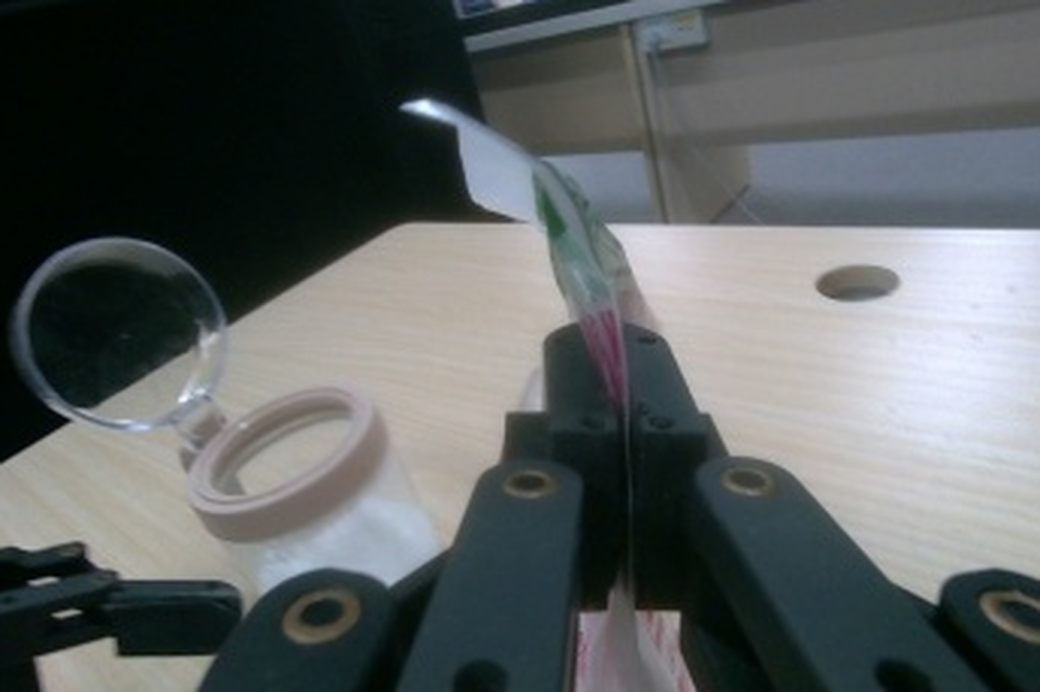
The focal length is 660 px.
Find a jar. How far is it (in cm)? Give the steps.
Location: (306, 491)
Edges: (226, 542), (400, 460)
Span in the image = √((400 − 226)² + (542 − 460)²) = 192 px
Actual span ≈ 7.2 cm
Depth = focal length × actual span ÷ span in the image = 660 × 7.2 ÷ 192 = 24.8 cm
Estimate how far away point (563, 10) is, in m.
1.620
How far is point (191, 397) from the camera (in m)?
0.283
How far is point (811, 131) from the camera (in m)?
1.605
